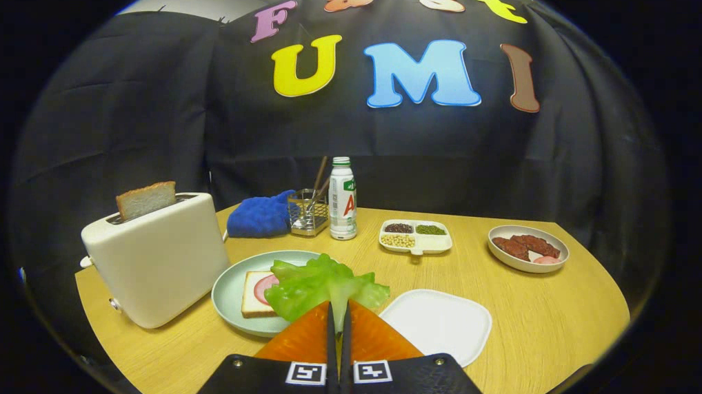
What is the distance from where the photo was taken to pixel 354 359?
0.228 feet

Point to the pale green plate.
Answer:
[230, 302]

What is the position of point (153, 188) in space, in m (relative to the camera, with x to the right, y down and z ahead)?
(-0.288, -0.023, 0.237)

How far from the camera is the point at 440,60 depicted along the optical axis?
1.774ft

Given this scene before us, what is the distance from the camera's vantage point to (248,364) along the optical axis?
0.053 m

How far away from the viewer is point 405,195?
27.54 inches

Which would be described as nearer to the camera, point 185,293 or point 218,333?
point 218,333

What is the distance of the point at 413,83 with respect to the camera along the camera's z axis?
596 millimetres

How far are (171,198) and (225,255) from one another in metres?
0.145

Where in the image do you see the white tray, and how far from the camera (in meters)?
(445, 322), 0.226 meters

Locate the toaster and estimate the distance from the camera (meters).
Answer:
[158, 267], 0.194 meters

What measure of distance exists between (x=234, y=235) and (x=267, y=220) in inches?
3.98

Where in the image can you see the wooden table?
[548, 315]

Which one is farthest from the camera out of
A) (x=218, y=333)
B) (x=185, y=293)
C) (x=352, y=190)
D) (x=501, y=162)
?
(x=501, y=162)

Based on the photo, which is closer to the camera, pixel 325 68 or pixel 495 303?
pixel 495 303

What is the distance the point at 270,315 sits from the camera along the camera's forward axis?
235 millimetres

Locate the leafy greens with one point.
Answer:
(326, 286)

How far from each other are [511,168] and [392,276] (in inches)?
21.45

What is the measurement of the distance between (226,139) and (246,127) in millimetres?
137

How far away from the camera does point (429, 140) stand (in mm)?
630

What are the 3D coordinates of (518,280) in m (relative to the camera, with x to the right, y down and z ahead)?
(0.299, 0.159, 0.290)

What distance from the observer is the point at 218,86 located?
32.68 inches
